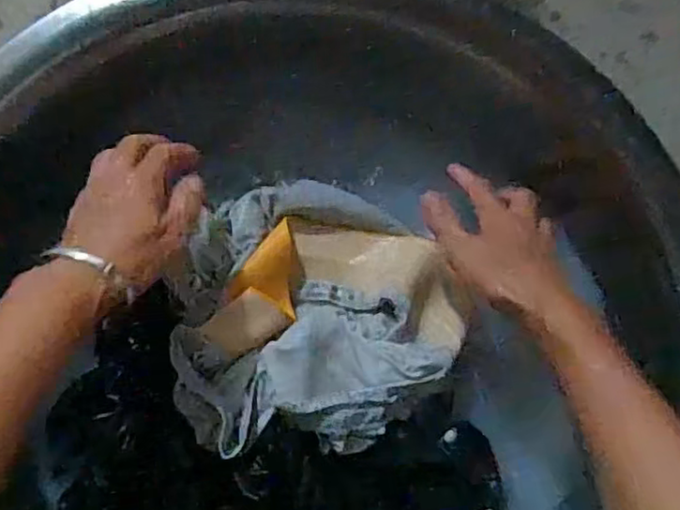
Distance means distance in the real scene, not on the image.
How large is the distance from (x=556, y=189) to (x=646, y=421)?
0.657 feet

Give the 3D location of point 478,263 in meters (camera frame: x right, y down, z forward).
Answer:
(0.089, 0.006, 0.431)

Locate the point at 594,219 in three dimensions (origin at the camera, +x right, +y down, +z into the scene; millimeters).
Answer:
(182, -25, 486)

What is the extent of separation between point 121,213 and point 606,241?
33.4 cm

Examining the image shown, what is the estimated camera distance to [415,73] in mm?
506

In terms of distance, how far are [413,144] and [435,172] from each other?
0.094ft

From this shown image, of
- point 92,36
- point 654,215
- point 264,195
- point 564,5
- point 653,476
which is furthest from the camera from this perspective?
point 564,5

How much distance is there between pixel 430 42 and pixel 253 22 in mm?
130

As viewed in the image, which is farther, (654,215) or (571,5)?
(571,5)

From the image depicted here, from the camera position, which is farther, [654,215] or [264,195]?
[264,195]

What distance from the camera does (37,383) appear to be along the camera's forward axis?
1.010ft

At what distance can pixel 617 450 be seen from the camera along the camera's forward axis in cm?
34.5

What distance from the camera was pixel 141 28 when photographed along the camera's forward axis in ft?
1.418

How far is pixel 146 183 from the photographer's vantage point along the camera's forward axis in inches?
15.41

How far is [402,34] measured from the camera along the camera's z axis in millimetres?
493

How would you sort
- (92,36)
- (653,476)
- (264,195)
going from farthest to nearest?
(264,195)
(92,36)
(653,476)

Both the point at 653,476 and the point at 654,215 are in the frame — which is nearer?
the point at 653,476

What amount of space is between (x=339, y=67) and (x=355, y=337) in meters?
0.206

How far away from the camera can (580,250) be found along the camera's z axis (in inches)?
19.54

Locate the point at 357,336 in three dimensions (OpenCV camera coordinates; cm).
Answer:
(1.3, 6.2, 50.3)

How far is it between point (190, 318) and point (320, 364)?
3.95 inches

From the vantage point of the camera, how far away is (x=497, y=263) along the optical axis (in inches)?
16.71

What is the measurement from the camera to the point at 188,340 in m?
0.472
